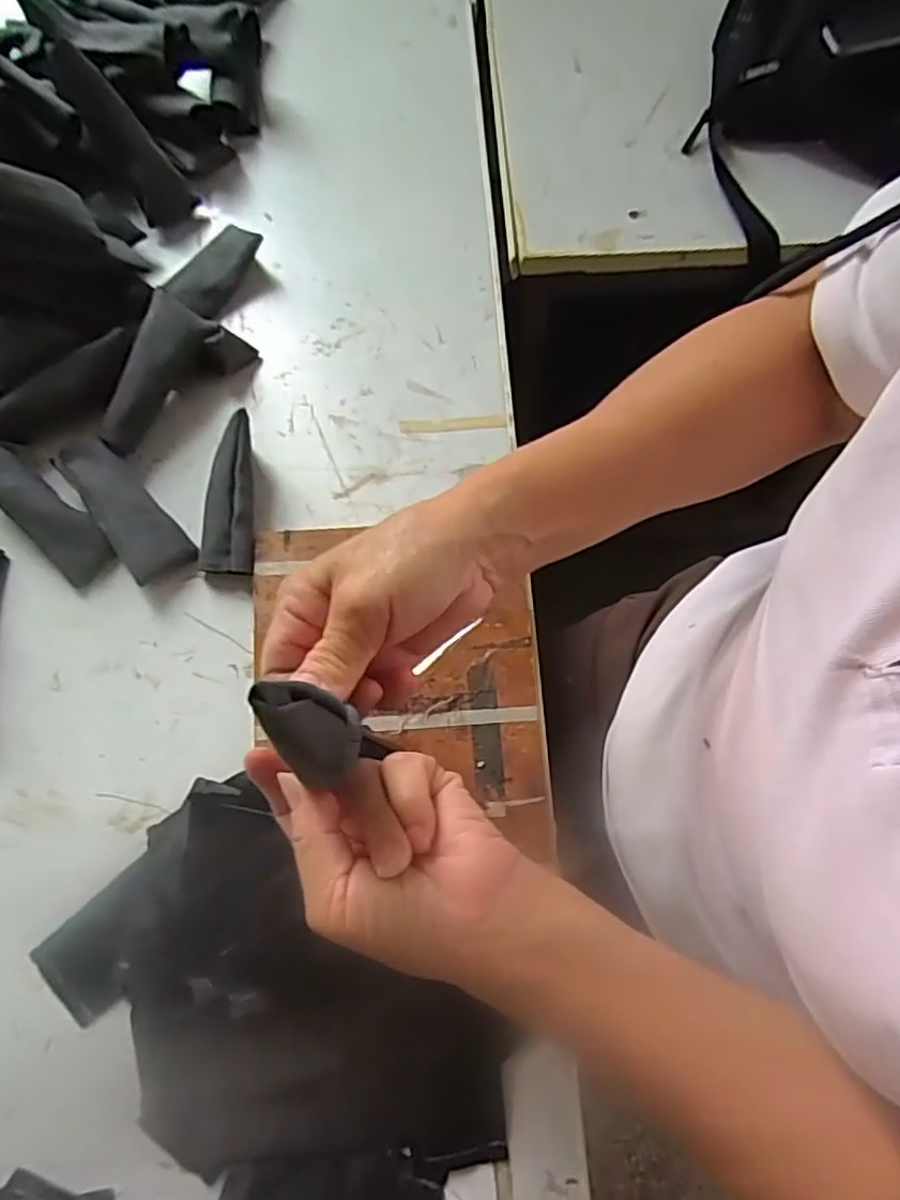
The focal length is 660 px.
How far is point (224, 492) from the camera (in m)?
0.421
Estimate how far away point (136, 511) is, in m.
0.421
